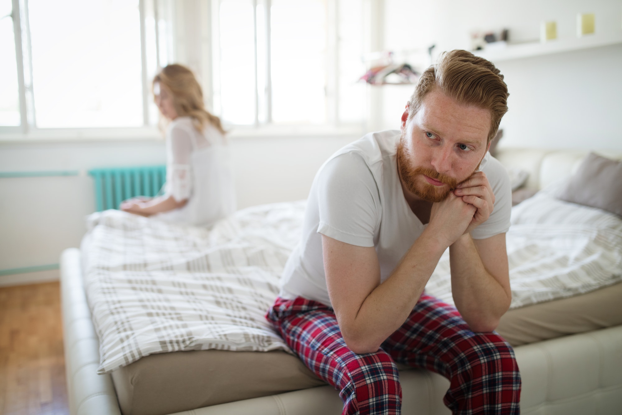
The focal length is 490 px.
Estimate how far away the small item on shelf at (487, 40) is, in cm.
294.7
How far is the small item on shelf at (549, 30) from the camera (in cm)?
252.7
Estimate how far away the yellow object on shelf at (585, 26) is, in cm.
233.0
